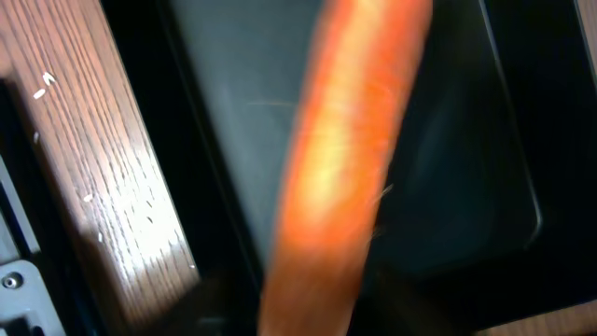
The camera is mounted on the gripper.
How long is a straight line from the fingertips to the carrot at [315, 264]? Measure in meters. Around 0.012 meters, I'd say.
